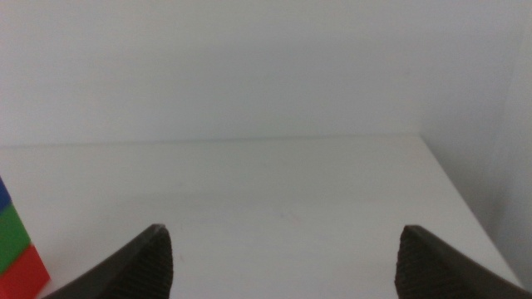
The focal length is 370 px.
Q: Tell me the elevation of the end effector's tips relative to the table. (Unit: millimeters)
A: Around 220 mm.
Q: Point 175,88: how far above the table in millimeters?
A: Around 104 mm.
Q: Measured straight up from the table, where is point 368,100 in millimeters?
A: Around 73 mm.
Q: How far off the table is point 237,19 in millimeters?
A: Around 212 mm.
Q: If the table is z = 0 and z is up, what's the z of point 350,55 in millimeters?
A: Around 150 mm.
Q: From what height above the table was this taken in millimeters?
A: Around 305 mm.
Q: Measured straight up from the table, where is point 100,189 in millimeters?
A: Around 0 mm.
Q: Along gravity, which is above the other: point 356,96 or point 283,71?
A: Point 283,71.
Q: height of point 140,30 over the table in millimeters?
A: Around 202 mm.
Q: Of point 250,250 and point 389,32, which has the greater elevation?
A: Point 389,32.
